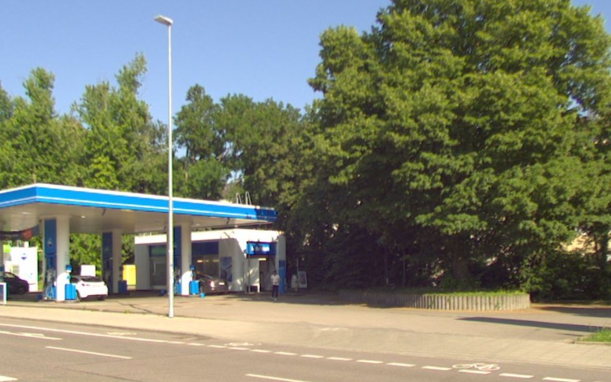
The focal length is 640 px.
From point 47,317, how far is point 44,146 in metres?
41.7

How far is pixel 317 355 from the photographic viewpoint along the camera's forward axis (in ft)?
43.6

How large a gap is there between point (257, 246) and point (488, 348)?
34538mm

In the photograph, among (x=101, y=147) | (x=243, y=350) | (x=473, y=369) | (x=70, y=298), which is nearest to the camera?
(x=473, y=369)

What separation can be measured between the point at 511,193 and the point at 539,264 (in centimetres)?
1439

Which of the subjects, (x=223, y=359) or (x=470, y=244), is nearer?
(x=223, y=359)

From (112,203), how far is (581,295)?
2512cm

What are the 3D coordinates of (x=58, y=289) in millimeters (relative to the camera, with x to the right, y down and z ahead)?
(-13340, 5094, 33366)

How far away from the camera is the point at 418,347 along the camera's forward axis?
14.2 m

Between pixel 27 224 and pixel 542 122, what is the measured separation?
29.8m

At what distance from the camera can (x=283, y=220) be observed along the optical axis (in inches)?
2179

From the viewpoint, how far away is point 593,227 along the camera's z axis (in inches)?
1182

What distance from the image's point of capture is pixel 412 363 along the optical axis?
39.7 ft

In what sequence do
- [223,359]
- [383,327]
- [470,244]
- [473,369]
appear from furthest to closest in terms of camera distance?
1. [470,244]
2. [383,327]
3. [223,359]
4. [473,369]

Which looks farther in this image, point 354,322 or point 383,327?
point 354,322

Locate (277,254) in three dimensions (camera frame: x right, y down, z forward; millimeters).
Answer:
(-2135, 4686, 48686)

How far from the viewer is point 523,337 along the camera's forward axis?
15.4 m

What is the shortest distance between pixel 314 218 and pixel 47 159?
31467mm

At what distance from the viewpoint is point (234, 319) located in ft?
71.6

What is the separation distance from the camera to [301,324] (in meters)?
19.8

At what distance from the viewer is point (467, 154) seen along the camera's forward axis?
26184mm

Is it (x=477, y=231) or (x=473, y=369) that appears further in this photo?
(x=477, y=231)

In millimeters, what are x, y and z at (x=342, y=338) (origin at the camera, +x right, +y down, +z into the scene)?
(924, 3617, 16033)
